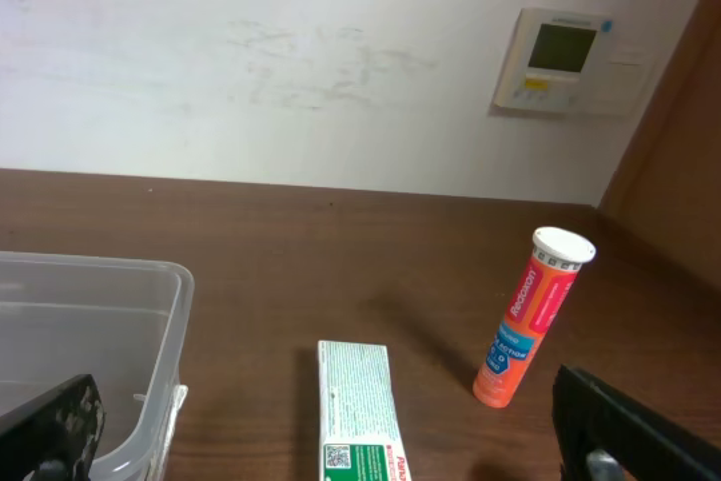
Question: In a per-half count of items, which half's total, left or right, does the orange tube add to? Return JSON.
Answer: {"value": "right"}

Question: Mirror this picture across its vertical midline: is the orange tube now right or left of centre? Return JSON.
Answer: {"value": "left"}

